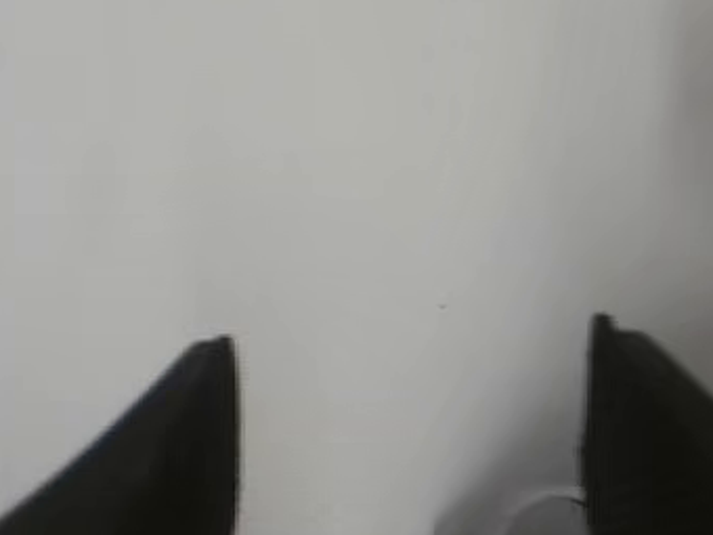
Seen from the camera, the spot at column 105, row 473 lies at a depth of 0.089 metres.
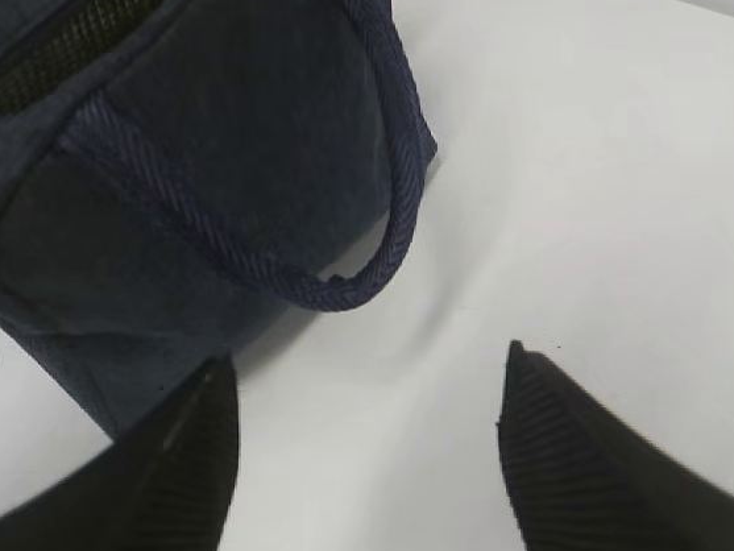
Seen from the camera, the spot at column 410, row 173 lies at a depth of 0.226 metres.
